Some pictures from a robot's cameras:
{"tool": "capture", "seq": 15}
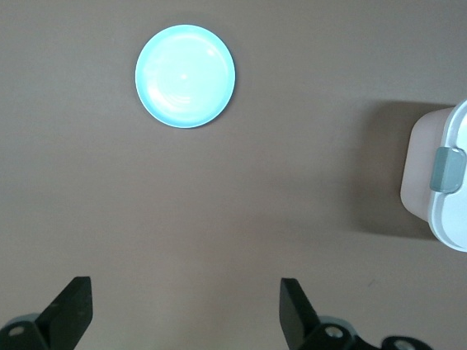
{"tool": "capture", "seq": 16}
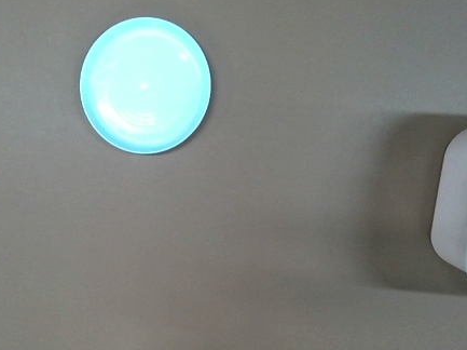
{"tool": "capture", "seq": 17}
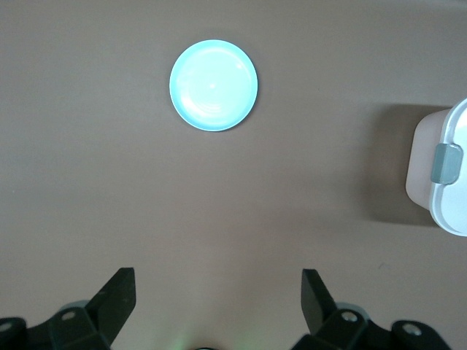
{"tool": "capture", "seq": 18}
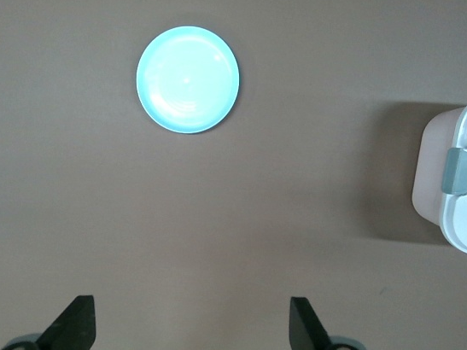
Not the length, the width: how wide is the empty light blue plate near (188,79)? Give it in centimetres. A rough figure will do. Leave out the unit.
19
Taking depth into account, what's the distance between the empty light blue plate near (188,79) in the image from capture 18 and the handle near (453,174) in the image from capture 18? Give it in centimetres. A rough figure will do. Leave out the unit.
44
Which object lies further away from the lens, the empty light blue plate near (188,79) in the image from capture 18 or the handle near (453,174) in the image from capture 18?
empty light blue plate
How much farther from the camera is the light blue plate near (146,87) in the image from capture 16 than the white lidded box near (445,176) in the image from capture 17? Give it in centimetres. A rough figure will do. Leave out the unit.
14
